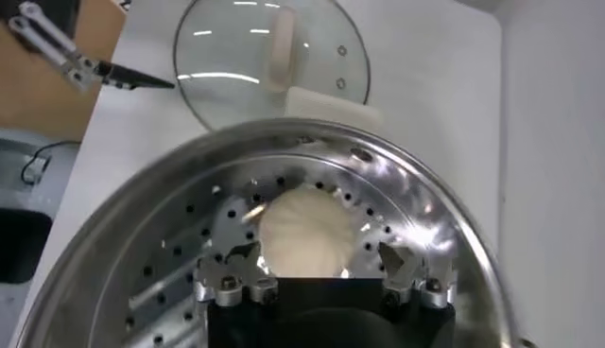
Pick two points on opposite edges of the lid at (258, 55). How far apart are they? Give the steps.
True size ≈ 27.7 cm
Endpoints: (176, 70), (360, 37)
Size in the image = sqrt((360 - 176)^2 + (70 - 37)^2) = 187 px
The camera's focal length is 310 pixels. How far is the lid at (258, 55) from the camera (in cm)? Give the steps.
Depth = focal length * true size / size in the image = 310 * 27.7 / 187 = 45.9 cm
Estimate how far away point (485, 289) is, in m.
0.21
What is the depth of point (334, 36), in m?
0.47
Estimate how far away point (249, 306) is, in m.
0.14
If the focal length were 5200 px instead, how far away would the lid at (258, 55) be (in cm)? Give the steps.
Depth = focal length * true size / size in the image = 5200 * 27.7 / 187 = 770.3 cm
